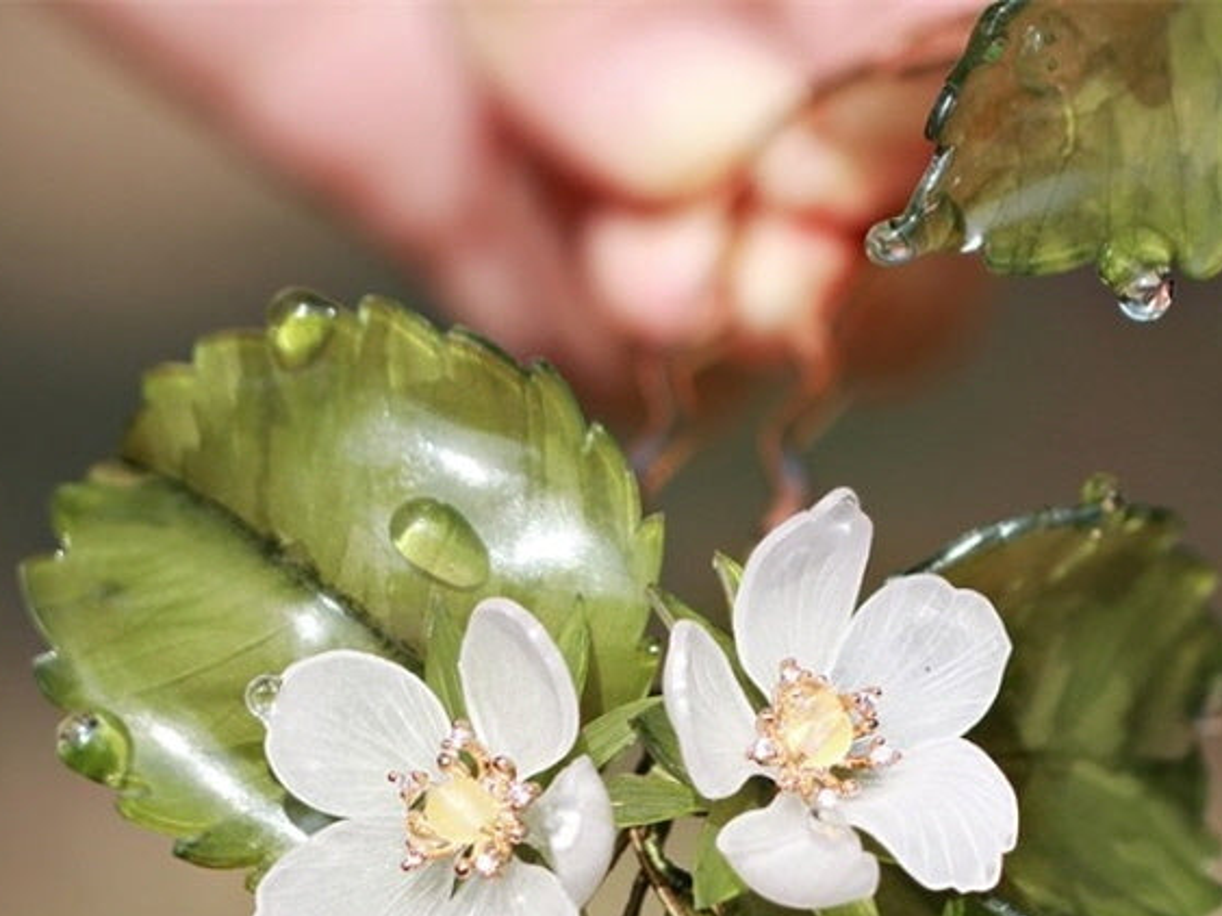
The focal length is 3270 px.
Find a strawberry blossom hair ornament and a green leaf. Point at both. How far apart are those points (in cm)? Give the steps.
Strawberry blossom hair ornament: at (437, 819), depth: about 19.2 cm
Green leaf: at (320, 550), depth: about 20.7 cm
Offset across the image: about 1.9 cm
Depth offset = 20.7 - 19.2 = 1.5 cm
Distance = sqrt(offset across the image^2 + depth offset^2) = sqrt(1.9^2 + 1.5^2) = 2.4 cm
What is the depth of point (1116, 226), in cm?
19.4
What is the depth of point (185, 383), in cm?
20.6
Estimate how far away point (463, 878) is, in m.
0.193
